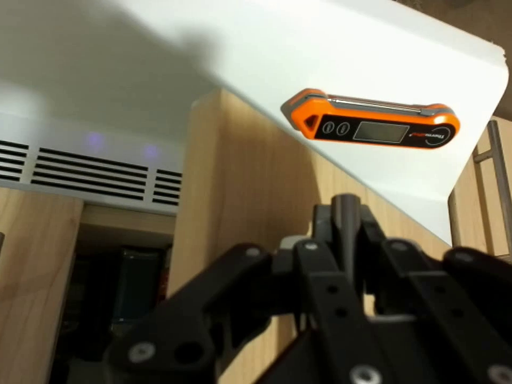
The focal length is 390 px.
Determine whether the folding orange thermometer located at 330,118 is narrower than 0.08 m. yes
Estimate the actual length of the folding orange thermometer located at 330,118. 0.16 m
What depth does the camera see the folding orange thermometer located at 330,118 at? 0.32 m
